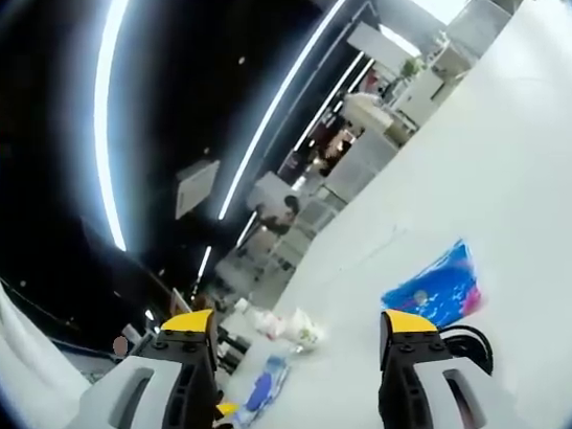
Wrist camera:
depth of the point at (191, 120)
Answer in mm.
Roughly 2592mm.
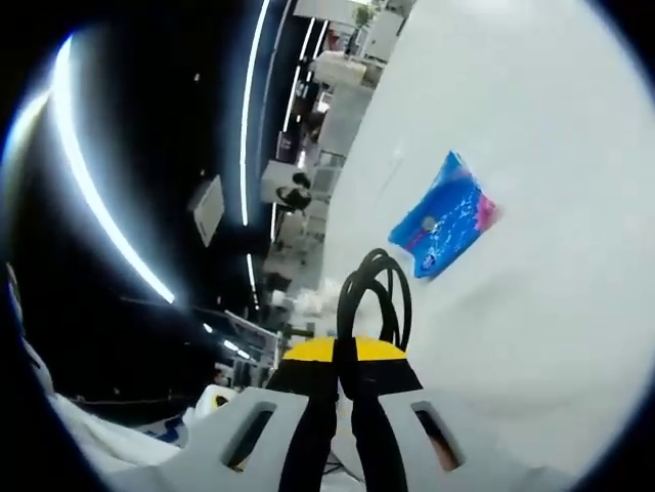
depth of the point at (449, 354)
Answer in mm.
Roughly 180mm.
